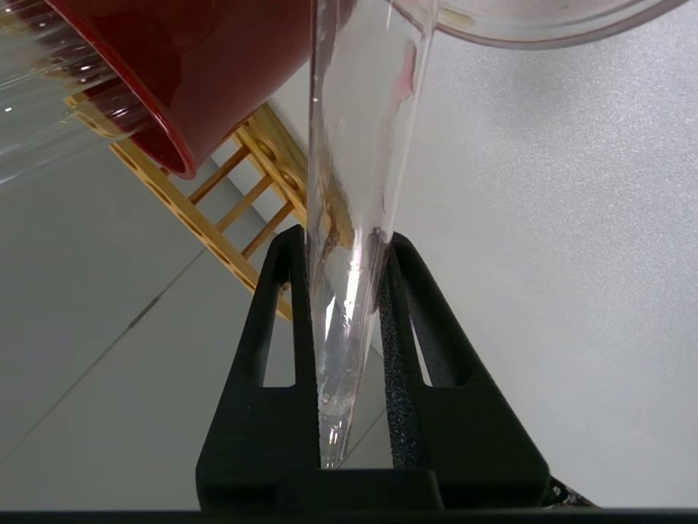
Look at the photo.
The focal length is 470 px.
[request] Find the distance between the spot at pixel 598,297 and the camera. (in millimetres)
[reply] 222 millimetres
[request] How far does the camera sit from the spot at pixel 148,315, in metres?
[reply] 0.517 metres
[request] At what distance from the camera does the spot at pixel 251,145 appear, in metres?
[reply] 0.333 metres
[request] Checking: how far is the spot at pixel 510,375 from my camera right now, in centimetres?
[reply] 39.3 centimetres
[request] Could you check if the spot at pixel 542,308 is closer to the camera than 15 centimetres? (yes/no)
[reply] no
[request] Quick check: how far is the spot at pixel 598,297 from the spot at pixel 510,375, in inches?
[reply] 7.4 inches
